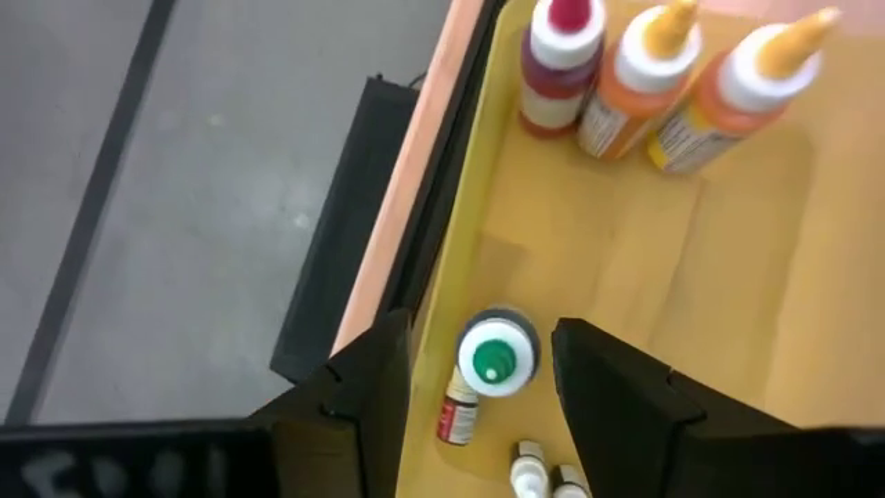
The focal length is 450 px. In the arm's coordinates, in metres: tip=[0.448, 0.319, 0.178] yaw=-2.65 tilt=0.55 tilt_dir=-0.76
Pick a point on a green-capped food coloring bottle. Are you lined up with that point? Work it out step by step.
Green-capped food coloring bottle: pixel (494, 363)
Spot straight below the gripper: (503, 331)
Offset right in the picture ≈ -0.003 m
Offset up in the picture ≈ -0.011 m
Picture right, in the arm's axes = (cos(yaw), sin(yaw)) = (cos(-2.65), sin(-2.65)) = (-0.882, -0.472)
Picture up, in the arm's axes = (-sin(yaw), cos(yaw)) = (0.472, -0.882)
Move = offset right × picture right + offset up × picture up = -0.003 × (-0.882, -0.472) + (-0.011) × (0.472, -0.882) = (-0.003, 0.011) m
Target = tip + move = (0.448, 0.319) + (-0.003, 0.011) = (0.445, 0.330) m
Length of the move = √((-0.003)² + 0.011²) = 0.011 m
Lined up (within 0.02 m)? 0.011 < 0.02, so yes
